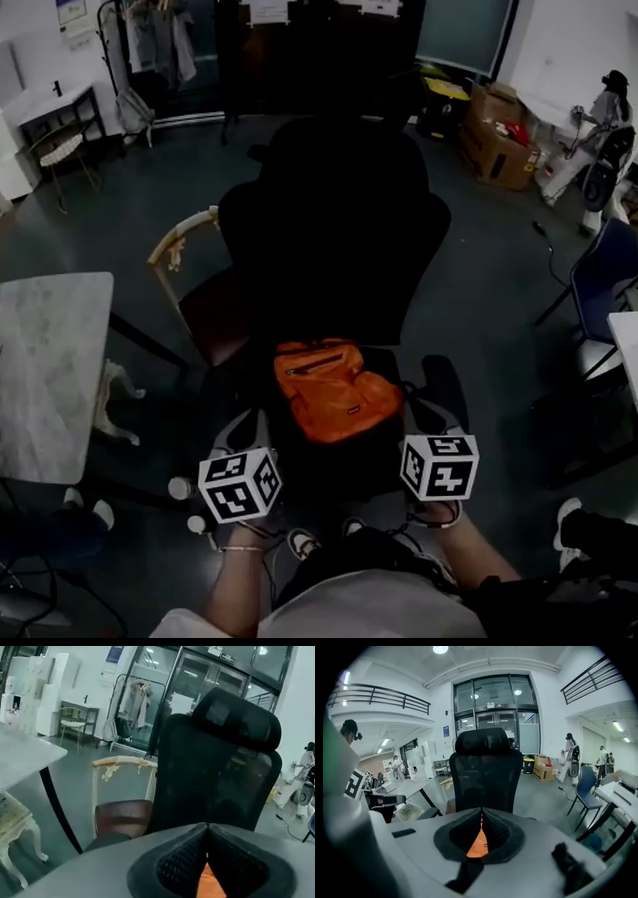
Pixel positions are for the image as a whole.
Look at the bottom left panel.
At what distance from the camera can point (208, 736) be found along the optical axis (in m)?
0.448

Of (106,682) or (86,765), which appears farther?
(106,682)

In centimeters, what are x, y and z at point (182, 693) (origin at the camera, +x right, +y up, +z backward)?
(46.1, 167.4, -261.8)

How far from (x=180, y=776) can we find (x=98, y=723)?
2.894m

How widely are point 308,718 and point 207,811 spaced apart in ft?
12.311

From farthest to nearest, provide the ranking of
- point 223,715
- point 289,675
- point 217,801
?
point 289,675 → point 217,801 → point 223,715

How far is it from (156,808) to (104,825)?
1.216 ft

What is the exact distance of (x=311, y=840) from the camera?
1.157 meters

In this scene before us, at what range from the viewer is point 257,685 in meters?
2.237

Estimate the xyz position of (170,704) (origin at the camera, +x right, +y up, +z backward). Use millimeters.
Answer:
(212, 1415, -2735)

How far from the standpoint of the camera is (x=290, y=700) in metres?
1.803

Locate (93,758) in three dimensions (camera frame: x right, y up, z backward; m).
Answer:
(-1.089, 0.204, -2.391)

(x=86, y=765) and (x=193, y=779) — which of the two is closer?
(x=193, y=779)

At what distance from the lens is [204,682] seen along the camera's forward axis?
246.2 centimetres

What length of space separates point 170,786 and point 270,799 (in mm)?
2994

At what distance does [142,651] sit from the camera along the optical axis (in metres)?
2.477

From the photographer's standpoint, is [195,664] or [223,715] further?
[195,664]

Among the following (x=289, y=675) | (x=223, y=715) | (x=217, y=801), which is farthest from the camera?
(x=289, y=675)

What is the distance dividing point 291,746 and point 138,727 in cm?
342.1

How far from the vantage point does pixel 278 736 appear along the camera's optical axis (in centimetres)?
36.7

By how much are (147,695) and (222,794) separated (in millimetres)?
2548

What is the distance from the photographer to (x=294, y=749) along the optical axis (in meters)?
2.079

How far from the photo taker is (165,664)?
2.495 m
